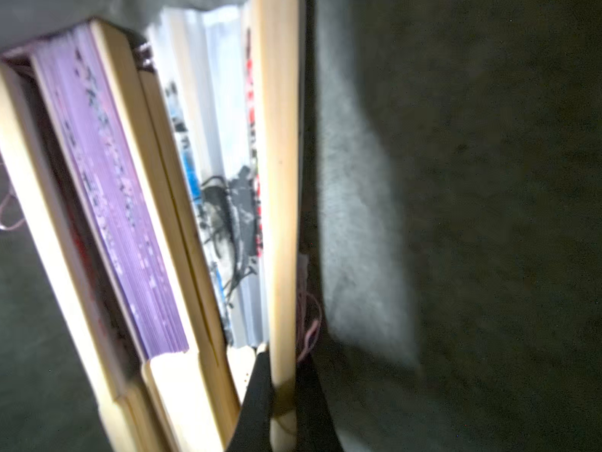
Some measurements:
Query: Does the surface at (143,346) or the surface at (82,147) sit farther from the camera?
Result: surface at (143,346)
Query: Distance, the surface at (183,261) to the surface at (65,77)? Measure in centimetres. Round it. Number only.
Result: 6
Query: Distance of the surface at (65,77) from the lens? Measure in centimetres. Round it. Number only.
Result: 7
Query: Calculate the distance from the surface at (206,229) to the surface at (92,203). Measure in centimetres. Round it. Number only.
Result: 4
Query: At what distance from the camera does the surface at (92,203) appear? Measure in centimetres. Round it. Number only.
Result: 8
